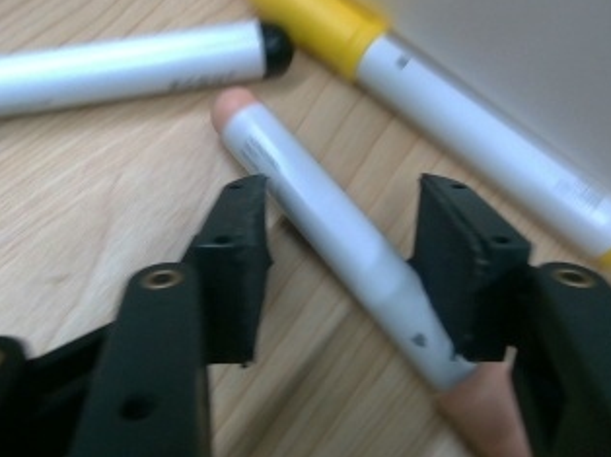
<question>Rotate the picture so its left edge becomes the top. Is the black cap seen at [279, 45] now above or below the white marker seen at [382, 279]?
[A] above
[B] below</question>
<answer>[A]</answer>
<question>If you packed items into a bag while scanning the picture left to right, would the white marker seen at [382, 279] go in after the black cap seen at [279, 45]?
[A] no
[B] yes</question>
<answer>[B]</answer>
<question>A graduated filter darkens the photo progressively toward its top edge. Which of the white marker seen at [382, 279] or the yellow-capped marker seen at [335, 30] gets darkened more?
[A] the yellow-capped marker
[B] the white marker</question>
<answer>[A]</answer>
